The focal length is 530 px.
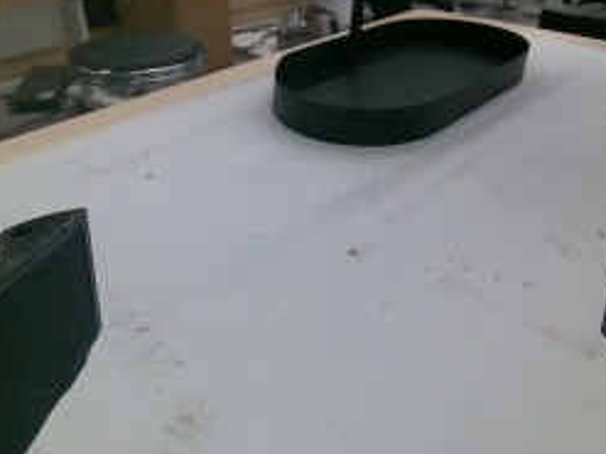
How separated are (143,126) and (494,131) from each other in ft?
0.925

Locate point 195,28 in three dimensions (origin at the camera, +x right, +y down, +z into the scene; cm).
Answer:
(-45.6, -83.8, 220.2)

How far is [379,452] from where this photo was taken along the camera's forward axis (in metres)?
0.197

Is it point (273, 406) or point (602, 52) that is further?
point (602, 52)

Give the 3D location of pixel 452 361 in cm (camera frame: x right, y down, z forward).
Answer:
(6.4, 5.8, 23.2)

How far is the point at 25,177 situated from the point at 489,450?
1.061 feet

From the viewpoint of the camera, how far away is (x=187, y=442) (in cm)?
19.9

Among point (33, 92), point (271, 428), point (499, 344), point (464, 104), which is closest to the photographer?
point (271, 428)

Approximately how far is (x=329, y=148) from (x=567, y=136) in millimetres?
191

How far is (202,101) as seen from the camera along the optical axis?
46.9cm

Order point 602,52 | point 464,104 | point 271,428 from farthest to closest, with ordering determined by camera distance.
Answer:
point 602,52 → point 464,104 → point 271,428

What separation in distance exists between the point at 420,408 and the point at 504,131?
281 mm

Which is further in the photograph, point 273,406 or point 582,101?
point 582,101

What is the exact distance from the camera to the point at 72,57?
3.937ft

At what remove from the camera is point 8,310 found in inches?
2.52

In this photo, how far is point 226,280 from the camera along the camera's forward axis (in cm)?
27.3

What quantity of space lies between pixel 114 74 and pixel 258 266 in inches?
39.43

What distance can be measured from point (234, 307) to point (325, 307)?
0.044 metres

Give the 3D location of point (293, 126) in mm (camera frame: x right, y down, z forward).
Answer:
(-8, -80, 418)

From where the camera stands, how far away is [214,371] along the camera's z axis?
226mm

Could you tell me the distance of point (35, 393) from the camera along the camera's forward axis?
0.070 meters

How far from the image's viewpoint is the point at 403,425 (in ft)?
0.675

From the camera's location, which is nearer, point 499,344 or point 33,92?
point 499,344
